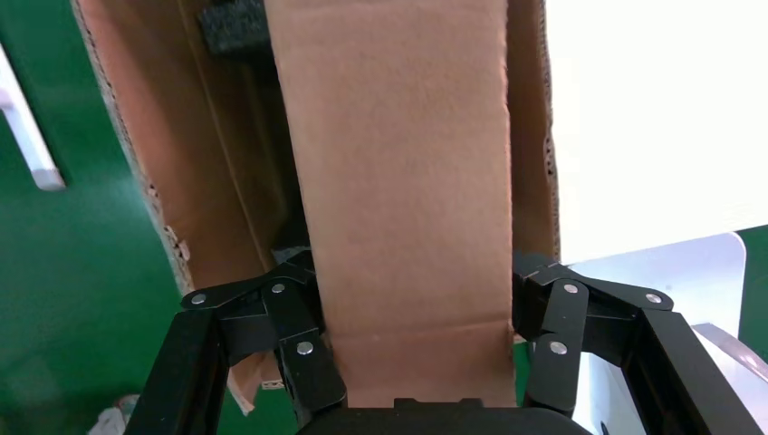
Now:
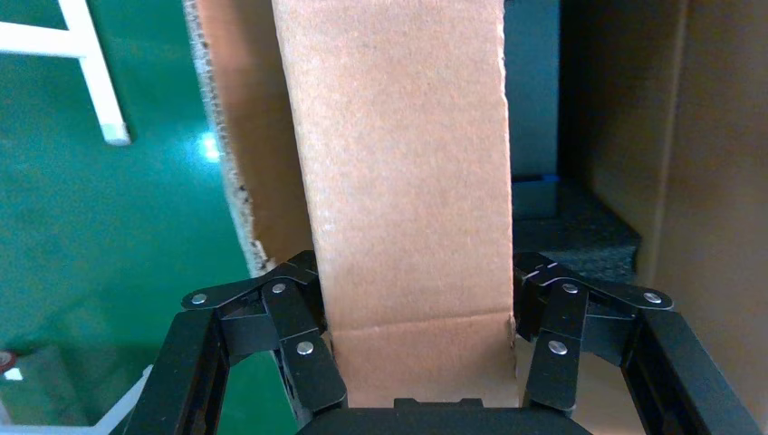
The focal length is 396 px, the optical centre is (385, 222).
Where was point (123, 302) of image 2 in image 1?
[71, 349]
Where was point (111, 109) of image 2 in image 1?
[41, 154]
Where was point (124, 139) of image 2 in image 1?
[58, 183]
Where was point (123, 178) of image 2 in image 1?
[60, 222]
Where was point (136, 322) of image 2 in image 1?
[87, 368]
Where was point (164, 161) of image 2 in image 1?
[101, 201]
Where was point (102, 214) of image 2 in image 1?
[41, 261]
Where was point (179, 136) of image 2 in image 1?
[114, 177]
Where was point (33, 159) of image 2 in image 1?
out of view
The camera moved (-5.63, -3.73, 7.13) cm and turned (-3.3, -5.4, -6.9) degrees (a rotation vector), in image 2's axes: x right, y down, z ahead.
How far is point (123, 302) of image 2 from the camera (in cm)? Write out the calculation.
In image 1: (71, 349)
Lens distortion: small
Corrected for the turn = (71, 349) rotated by (3.3, 5.4, 6.9) degrees = (121, 284)
Shift in y = 284 - 302 = -18 px
Pixels from centre = 284 - 222 = 62 px
Depth = (focal length · move down - pixels from centre · move ahead) / shift = (396 · (-3.73) - 62 · 7.13) / (-18) = (-1477.08 - 442.06) / (-18) = -1919.14 / (-18) = 106.6 cm
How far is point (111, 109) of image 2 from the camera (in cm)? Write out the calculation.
In image 1: (41, 154)
Lens distortion: small
Corrected for the turn = (41, 154) rotated by (3.3, 5.4, 6.9) degrees = (109, 100)
Shift in y = 100 - 109 = -9 px, too small to triangulate
Depth ≈ 81.3 cm
